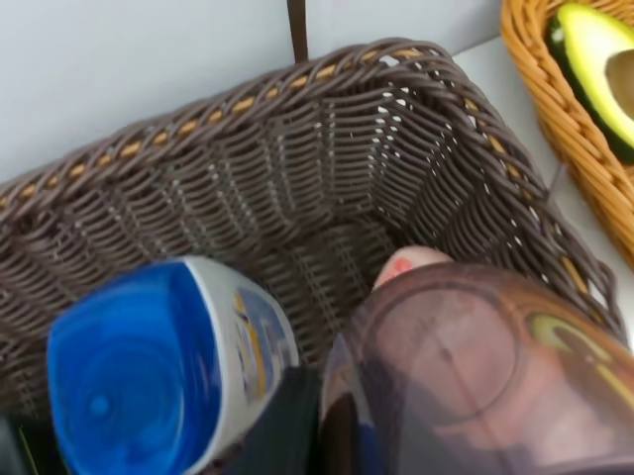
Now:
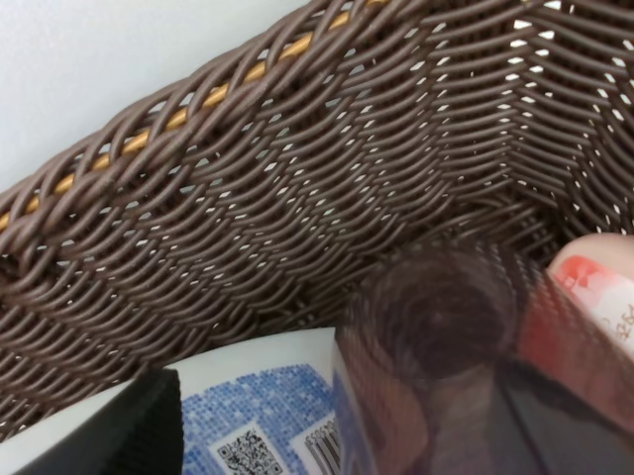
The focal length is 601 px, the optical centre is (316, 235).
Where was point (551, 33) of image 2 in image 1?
[399, 118]
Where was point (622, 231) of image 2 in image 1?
[435, 247]
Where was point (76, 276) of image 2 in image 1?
[67, 236]
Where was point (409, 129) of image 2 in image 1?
[309, 164]
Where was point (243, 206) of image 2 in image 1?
[190, 201]
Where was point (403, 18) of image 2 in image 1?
[311, 98]
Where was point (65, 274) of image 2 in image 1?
[60, 234]
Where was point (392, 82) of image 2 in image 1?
[300, 134]
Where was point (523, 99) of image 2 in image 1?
[382, 155]
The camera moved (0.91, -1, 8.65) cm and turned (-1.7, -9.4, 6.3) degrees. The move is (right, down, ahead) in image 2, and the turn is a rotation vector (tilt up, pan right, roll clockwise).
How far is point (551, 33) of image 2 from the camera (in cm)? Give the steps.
In image 1: (399, 118)
Lens distortion: small
With the camera's turn undone = (399, 118) rotated by (1.7, 9.4, -6.3) degrees = (488, 81)
Shift in x = 488 - 551 = -63 px
Pixels from centre = 488 - 316 = 172 px
Depth = (focal length * move right - pixels from centre * move ahead) / shift = (601 * 0.91 - 172 * 8.65) / (-63) = (546.91 - 1487.8) / (-63) = -940.89 / (-63) = 14.9 cm
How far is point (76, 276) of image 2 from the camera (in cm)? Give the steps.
In image 1: (67, 236)
Lens distortion: small
With the camera's turn undone = (67, 236) rotated by (1.7, 9.4, -6.3) degrees = (177, 239)
Shift in x = 177 - 76 = 101 px
Pixels from centre = 177 - 316 = -139 px
Depth = (focal length * move right - pixels from centre * move ahead) / shift = (601 * 0.91 - (-139) * 8.65) / 101 = (546.91 - (-1202.35)) / 101 = 1749.26 / 101 = 17.3 cm
